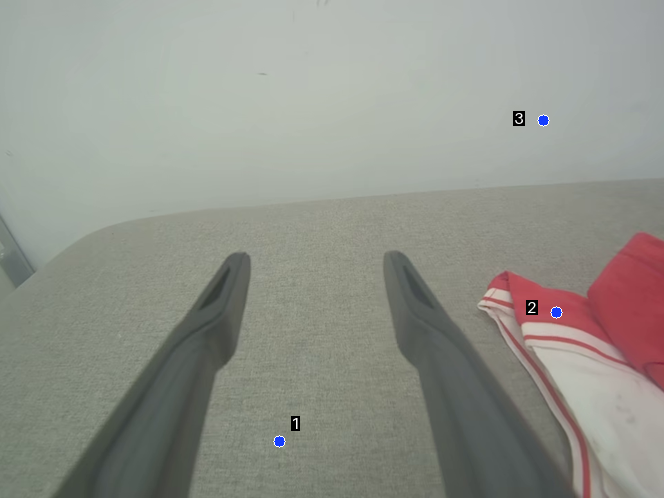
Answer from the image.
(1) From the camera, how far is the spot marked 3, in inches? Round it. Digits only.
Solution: 23
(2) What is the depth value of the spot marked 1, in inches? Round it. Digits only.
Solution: 8
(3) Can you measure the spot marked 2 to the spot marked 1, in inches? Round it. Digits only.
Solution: 8
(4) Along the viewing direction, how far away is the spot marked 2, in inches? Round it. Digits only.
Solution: 9
